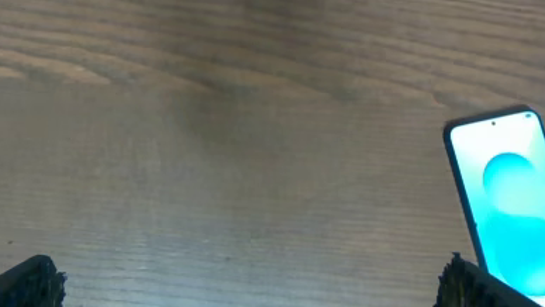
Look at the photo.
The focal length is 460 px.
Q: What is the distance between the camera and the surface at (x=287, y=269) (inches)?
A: 12.6 in
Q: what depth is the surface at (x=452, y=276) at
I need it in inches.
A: 3.7 in
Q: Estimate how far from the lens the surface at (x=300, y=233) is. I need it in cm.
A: 32.4 cm
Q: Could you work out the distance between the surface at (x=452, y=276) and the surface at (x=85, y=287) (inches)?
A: 10.6 in
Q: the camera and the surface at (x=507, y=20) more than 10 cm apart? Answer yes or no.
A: Yes
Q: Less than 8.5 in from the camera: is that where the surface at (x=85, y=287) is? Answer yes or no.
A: No
